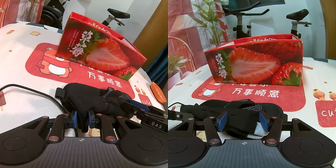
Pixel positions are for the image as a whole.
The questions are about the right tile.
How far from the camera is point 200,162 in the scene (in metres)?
0.03

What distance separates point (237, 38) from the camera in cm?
100.4

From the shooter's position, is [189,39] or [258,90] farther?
[189,39]

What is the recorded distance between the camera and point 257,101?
23.1 centimetres

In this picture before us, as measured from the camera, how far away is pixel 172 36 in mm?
374

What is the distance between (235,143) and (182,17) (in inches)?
29.21

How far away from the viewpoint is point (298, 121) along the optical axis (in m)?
0.09

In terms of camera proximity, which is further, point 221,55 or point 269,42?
point 221,55

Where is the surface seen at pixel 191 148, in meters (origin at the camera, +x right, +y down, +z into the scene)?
(-0.037, 0.040, 0.041)

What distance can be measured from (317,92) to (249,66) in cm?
20.2

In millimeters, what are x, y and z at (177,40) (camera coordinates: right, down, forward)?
(-447, -284, 420)

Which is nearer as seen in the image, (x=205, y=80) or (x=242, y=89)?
(x=242, y=89)

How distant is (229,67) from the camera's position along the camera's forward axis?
29.4 centimetres

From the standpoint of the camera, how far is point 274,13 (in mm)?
936

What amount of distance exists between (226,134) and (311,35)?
1.29 metres

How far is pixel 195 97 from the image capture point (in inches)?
11.50

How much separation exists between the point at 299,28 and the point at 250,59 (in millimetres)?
1086

